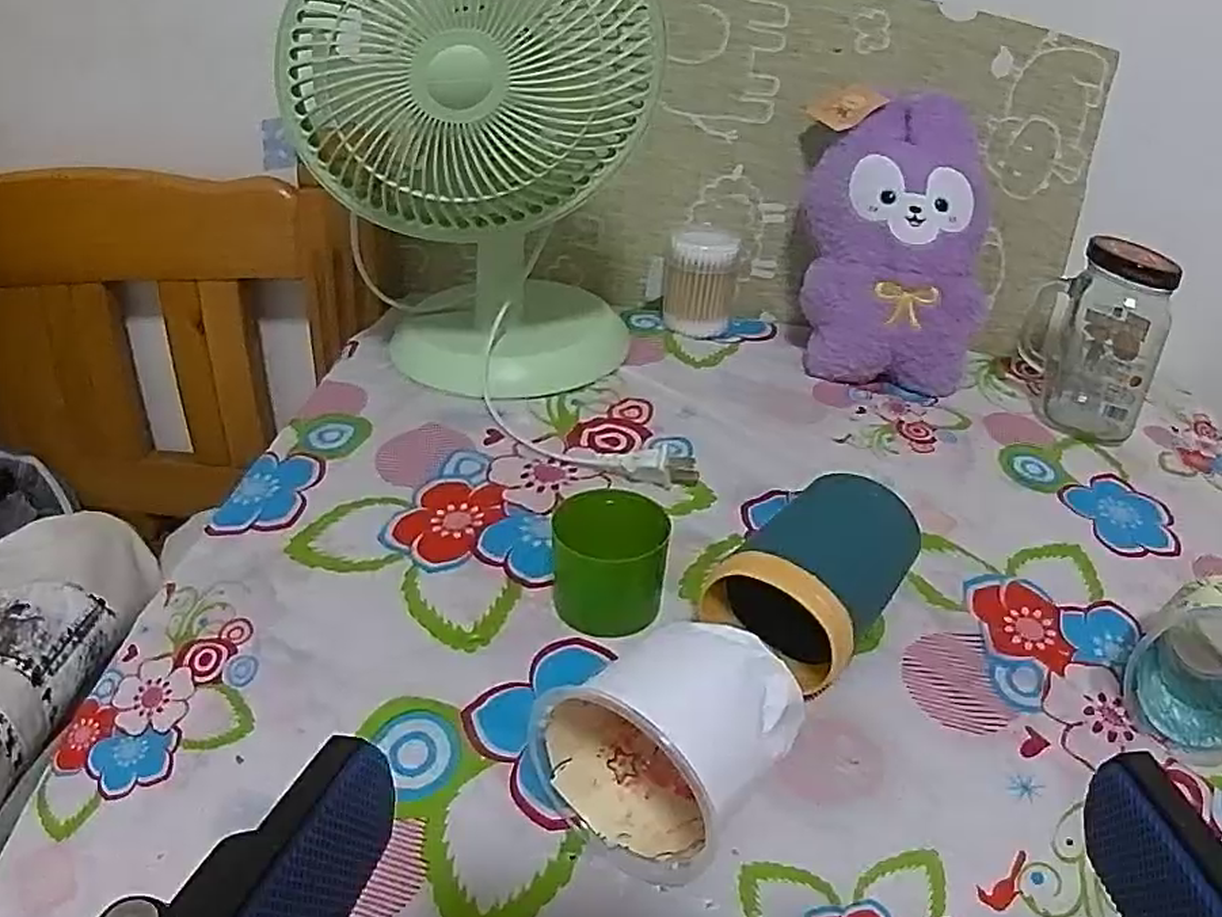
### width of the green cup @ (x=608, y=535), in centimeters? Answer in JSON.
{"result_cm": 4.7}

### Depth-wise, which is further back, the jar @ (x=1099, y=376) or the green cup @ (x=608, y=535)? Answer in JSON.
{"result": "jar"}

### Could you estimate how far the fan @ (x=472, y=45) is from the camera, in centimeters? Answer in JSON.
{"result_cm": 36.4}

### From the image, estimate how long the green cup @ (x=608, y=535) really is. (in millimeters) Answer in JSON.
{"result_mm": 67}

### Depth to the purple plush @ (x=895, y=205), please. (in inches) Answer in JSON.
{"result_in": 21.8}

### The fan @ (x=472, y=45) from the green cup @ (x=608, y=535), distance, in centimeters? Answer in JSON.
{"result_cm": 26.0}

